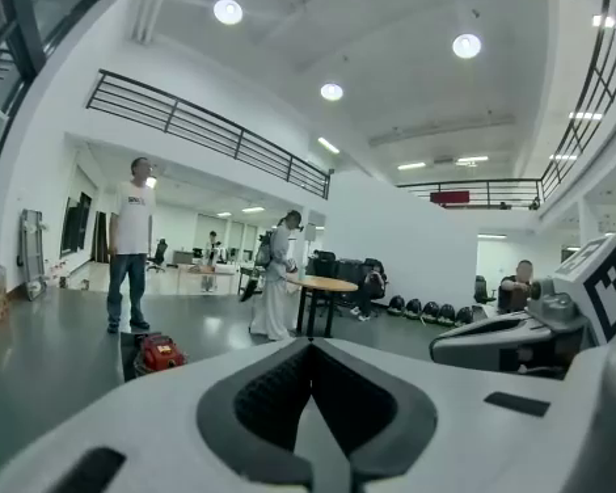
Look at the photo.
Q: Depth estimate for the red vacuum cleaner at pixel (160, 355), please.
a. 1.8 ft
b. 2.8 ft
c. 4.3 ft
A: b
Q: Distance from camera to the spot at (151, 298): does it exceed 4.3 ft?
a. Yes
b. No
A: a
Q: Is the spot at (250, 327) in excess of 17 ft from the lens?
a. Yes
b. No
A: b
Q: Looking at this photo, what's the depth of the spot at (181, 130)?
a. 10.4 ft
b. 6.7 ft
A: a
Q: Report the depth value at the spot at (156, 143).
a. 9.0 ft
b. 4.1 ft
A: a
